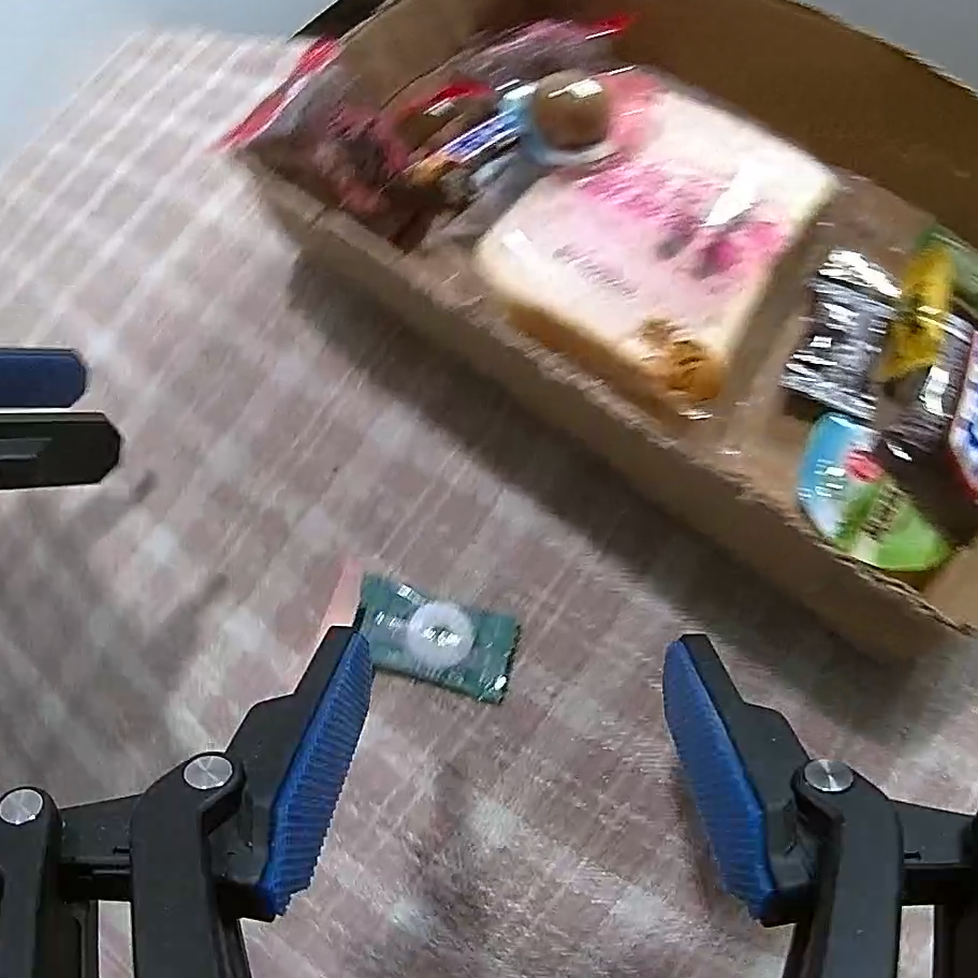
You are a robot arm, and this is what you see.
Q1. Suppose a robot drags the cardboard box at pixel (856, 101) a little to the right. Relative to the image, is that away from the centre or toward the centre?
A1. Away from the centre

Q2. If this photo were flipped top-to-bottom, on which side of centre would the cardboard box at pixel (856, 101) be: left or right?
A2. Right

